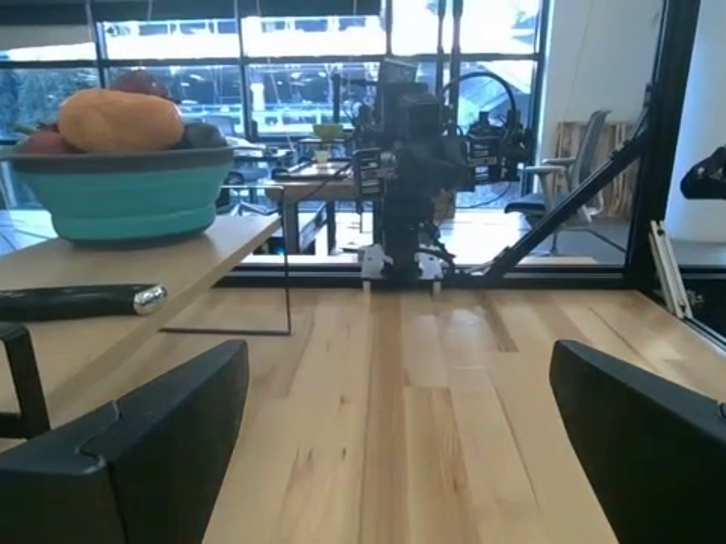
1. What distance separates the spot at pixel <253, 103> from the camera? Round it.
Looks like 12 feet.
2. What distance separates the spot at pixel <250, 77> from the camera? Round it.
Looks like 12 feet.
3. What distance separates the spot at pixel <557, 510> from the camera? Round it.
Looks like 1 foot.
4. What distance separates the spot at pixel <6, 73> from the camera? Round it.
Looks like 12 feet.
